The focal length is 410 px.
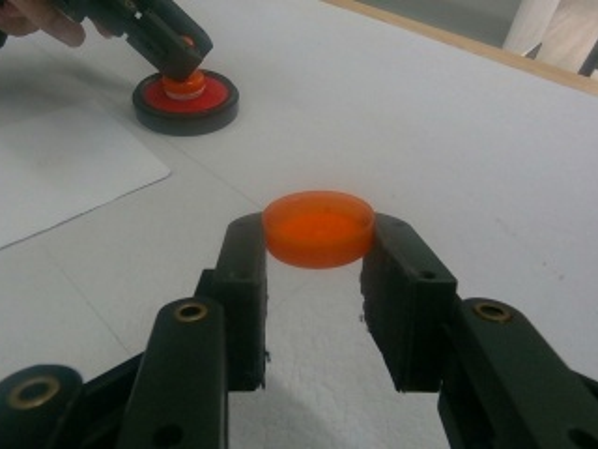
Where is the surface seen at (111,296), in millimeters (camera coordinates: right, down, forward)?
(-77, 30, 163)

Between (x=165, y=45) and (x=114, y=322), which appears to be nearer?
(x=114, y=322)

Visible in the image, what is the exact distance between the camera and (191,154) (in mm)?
237

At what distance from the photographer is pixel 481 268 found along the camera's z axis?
194 millimetres

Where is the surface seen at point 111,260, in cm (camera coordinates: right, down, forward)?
(-8.3, 1.6, 17.6)

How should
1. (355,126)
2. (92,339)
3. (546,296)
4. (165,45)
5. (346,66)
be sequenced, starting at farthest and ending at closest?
(346,66), (355,126), (165,45), (546,296), (92,339)

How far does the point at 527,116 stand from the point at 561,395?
0.991 ft

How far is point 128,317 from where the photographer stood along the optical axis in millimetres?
158

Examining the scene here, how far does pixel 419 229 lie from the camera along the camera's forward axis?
8.25 inches

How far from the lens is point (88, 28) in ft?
1.156

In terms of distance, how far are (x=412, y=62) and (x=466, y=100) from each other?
0.069 meters

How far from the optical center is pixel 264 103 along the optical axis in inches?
11.29

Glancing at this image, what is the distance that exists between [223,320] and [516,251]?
182 millimetres

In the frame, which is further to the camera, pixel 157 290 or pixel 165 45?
pixel 165 45

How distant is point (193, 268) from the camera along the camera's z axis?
0.178m

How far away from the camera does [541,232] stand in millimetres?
216

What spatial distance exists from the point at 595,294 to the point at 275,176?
16.3 centimetres
